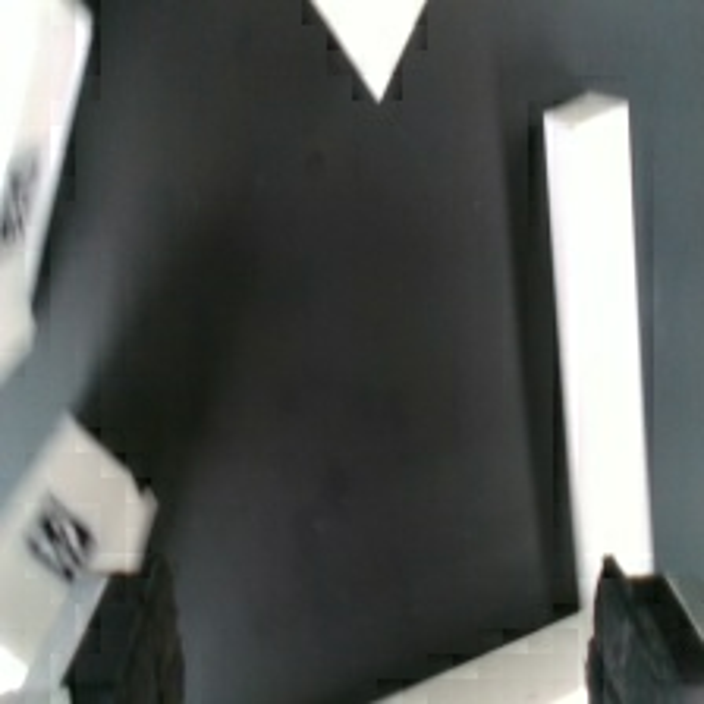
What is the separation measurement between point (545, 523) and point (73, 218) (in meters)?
0.238

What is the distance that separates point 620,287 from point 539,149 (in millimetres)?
48

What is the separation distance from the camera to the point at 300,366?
0.234 metres

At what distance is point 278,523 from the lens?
249 millimetres

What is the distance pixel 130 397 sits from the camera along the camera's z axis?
0.233 metres

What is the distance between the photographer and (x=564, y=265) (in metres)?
0.221

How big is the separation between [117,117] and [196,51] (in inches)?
1.47

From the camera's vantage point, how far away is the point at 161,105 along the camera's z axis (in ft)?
0.688

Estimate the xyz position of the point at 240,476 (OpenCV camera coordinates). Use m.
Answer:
(-0.057, 0.036, 0.244)

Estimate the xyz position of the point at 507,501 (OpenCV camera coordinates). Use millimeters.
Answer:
(77, 44, 253)

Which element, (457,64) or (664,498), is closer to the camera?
(457,64)

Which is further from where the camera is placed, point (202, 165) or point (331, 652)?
point (331, 652)

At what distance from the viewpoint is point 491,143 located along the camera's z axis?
21.9 centimetres

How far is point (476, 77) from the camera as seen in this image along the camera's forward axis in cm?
21.3

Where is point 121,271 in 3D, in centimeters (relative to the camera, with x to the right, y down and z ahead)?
(-10.5, -1.9, 22.2)

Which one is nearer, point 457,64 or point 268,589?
point 457,64

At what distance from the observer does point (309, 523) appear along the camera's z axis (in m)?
0.250

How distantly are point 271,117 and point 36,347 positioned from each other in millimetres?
123

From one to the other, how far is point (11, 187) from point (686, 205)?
282mm

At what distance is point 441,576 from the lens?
260 millimetres

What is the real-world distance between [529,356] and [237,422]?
141 mm
